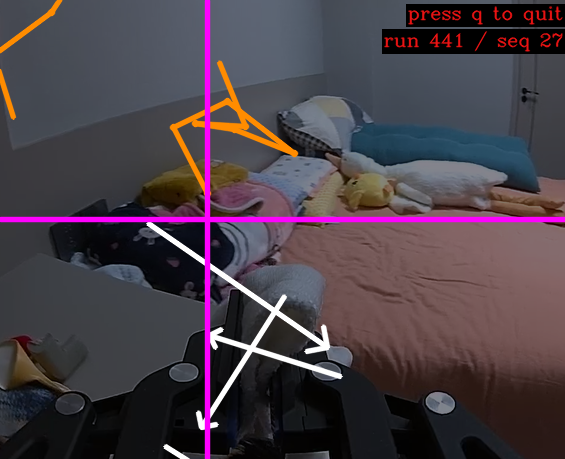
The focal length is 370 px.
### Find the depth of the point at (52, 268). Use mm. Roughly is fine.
569 mm

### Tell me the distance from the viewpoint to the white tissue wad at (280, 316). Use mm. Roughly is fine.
86 mm

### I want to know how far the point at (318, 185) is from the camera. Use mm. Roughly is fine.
1506 mm

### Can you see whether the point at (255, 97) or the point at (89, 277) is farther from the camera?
The point at (255, 97)

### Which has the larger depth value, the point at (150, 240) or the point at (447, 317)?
The point at (447, 317)

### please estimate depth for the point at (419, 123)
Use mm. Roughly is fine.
2647 mm

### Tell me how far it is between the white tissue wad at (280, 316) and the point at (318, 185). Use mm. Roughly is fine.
1442 mm

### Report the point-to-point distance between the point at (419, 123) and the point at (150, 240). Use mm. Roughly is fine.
2528 mm

